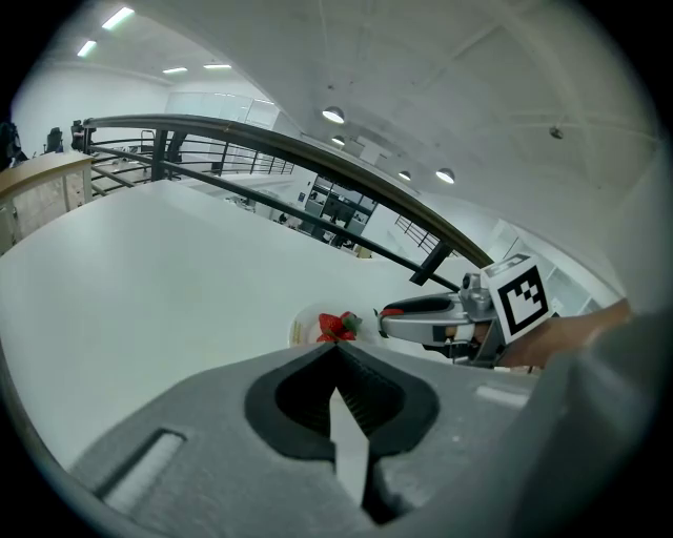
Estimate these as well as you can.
**If I drew a straight line from the point at x=242, y=151 to the plate at x=306, y=324, how long would it be, in metres?**
About 5.11 m.

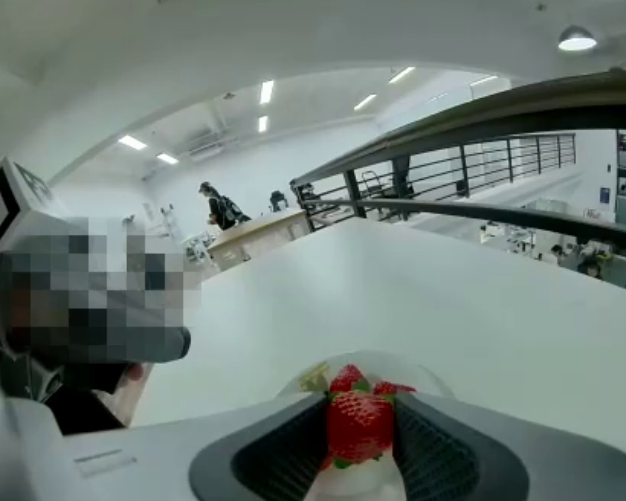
**If I drew a straight line from the point at x=432, y=225 to the plate at x=429, y=376, how long would it be, in metres?**
About 3.03 m.

